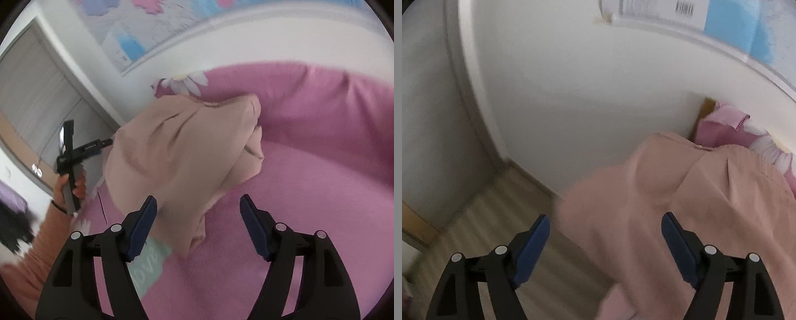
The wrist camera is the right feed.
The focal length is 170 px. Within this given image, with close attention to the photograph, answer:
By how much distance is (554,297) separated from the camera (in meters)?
0.60

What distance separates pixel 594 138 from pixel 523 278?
0.44m

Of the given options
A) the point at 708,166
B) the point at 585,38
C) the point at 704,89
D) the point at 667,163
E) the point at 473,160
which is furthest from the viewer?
the point at 473,160

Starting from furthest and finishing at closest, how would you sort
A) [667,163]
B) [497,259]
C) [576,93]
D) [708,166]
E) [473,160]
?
[473,160]
[576,93]
[667,163]
[708,166]
[497,259]

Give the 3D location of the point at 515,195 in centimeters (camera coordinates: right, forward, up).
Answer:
(-52.8, 97.3, -21.6)

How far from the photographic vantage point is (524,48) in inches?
16.76

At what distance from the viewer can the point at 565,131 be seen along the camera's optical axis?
1.789ft

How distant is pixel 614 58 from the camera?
30.4cm

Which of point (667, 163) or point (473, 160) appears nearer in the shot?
point (667, 163)

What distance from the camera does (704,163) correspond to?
0.537ft

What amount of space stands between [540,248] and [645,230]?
96mm

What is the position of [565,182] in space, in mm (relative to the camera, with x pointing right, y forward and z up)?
(-158, 779, -101)

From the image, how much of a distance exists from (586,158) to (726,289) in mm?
515

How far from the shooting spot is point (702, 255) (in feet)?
0.20

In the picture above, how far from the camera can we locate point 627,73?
308 mm

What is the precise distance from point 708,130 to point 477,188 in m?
1.29

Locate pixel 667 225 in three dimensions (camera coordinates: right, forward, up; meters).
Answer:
(0.042, 0.095, -0.040)

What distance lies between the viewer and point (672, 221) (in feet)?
0.30

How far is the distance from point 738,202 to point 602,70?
1.135 ft

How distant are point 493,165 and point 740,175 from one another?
50.01 inches

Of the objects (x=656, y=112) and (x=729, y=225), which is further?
(x=656, y=112)

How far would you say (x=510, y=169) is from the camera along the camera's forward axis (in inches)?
43.94

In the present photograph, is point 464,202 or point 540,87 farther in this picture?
point 464,202
